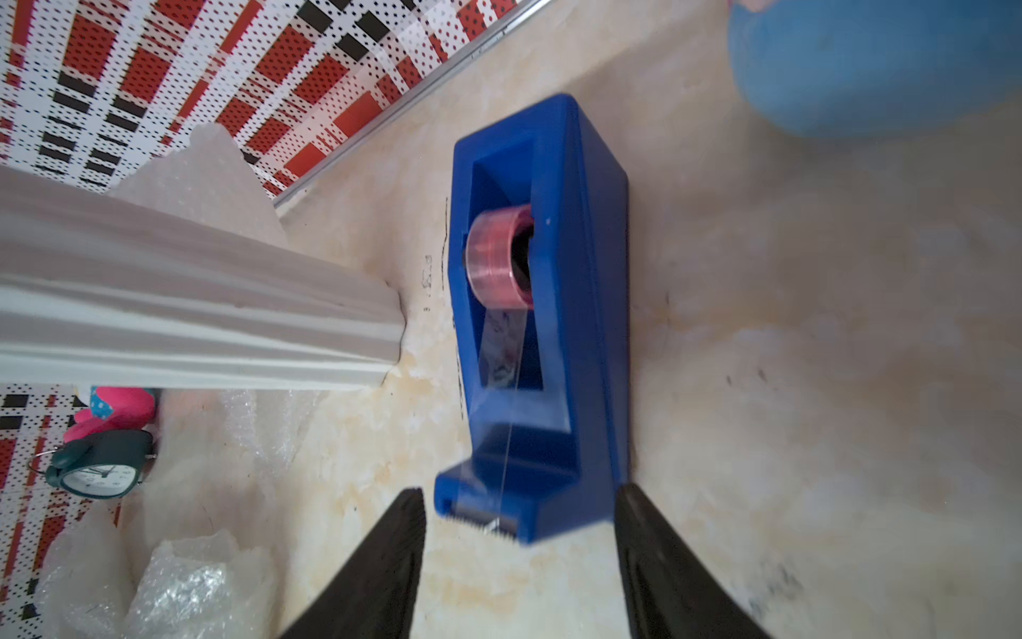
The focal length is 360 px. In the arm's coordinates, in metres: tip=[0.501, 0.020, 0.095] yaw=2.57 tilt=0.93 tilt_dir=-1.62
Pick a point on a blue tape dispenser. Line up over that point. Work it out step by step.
Blue tape dispenser: pixel (575, 310)
Spot straight below the gripper: (551, 507)
Offset right in the picture ~ 0.010 m
Offset up in the picture ~ 0.059 m
Picture right, in the arm's axes = (cos(yaw), sin(yaw)) = (cos(2.57), sin(2.57)) = (-0.841, 0.541)
Picture up, in the arm's axes = (-sin(yaw), cos(yaw)) = (-0.541, -0.841)
Move = offset right * picture right + offset up * picture up = 0.010 * (-0.841, 0.541) + 0.059 * (-0.541, -0.841) = (-0.040, -0.044) m
Target = tip + move = (0.501, 0.020) + (-0.040, -0.044) = (0.461, -0.024) m
Distance to move = sqrt((-0.040)**2 + (-0.044)**2) = 0.059 m
Lined up already (within 0.02 m)? 0.059 >= 0.02, so no
